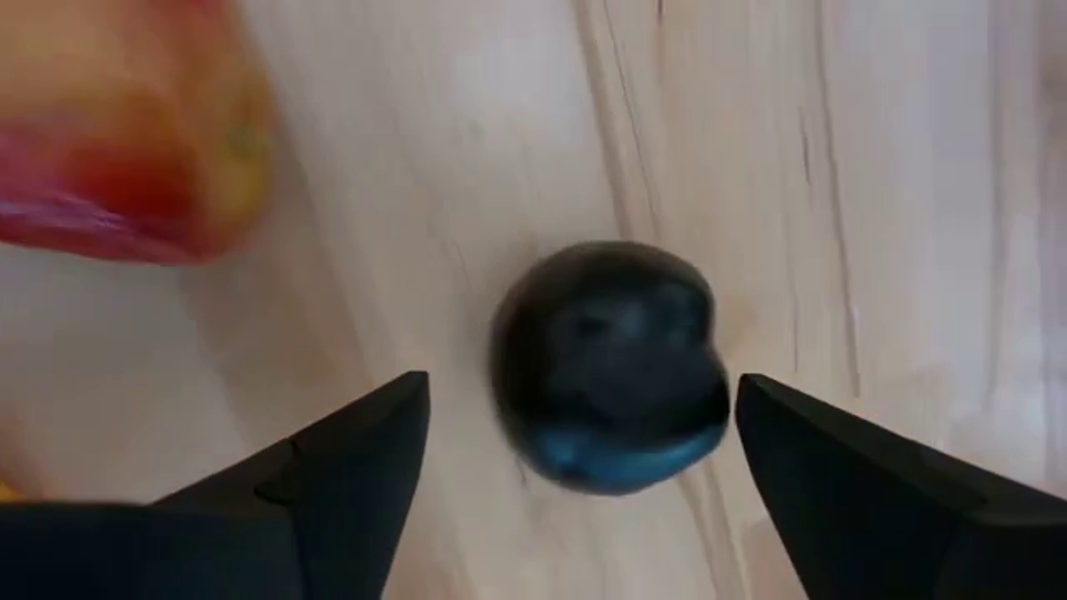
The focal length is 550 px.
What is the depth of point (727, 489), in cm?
17.3
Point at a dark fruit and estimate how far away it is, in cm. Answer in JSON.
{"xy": [609, 374], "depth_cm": 10.3}
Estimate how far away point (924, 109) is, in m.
0.164
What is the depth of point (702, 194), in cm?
15.2
